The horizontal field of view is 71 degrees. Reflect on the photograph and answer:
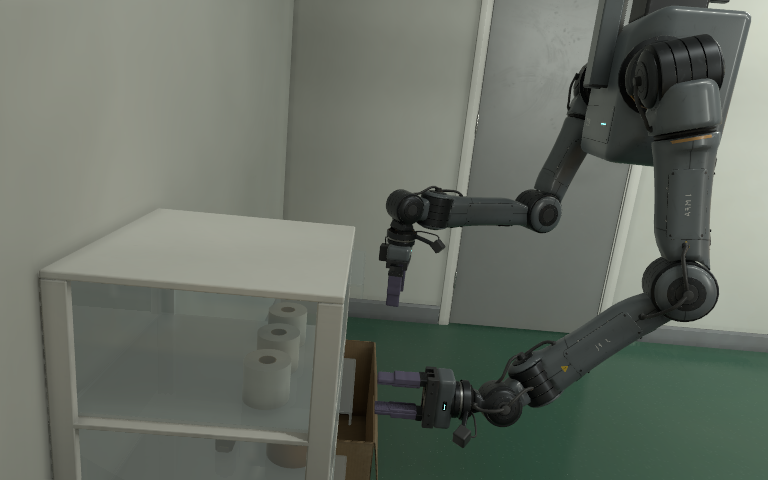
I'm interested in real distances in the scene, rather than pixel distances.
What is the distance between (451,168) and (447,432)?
1.275m

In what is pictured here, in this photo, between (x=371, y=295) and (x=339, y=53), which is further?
(x=371, y=295)

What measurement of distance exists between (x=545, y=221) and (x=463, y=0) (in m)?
1.555

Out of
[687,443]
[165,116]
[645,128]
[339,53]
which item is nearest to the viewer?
[645,128]

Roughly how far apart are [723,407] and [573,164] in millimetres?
1662

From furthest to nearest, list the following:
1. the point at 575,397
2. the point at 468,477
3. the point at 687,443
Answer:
the point at 575,397 → the point at 687,443 → the point at 468,477

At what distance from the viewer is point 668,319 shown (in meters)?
0.873

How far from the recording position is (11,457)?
2.196ft

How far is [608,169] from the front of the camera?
8.763ft

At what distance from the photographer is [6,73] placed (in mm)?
597

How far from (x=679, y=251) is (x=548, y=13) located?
6.460 feet

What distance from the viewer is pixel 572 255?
2.784 meters

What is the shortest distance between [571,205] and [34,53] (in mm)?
2481

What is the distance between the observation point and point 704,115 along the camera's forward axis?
31.20 inches

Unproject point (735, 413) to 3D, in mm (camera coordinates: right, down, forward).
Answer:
(1475, 728, 2260)

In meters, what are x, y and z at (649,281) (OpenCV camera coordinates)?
(0.433, 0.068, 0.878)

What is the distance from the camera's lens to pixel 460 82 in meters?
2.551

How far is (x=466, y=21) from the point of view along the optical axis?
8.141ft

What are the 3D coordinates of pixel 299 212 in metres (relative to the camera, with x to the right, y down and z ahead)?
(-0.424, -0.138, 2.702)

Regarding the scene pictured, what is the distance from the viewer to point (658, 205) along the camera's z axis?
862 millimetres

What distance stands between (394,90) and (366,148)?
11.97 inches

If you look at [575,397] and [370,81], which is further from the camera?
[370,81]
